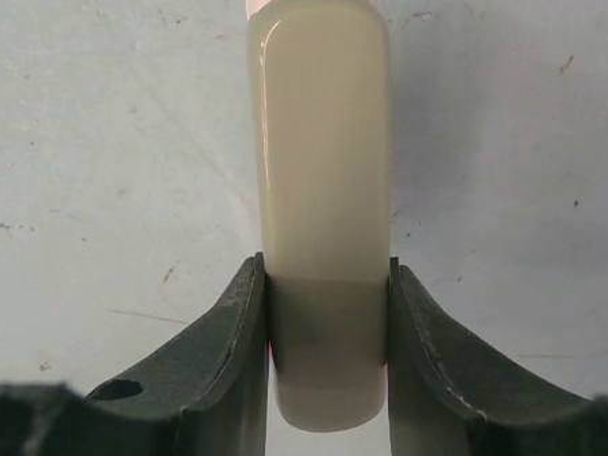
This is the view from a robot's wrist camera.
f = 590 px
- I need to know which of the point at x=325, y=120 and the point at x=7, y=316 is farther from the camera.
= point at x=7, y=316
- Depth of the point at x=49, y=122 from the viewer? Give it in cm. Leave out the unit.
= 20.4
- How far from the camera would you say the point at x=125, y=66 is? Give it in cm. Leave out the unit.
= 19.8
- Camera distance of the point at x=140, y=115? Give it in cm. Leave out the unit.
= 20.4
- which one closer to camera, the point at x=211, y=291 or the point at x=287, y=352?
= point at x=287, y=352
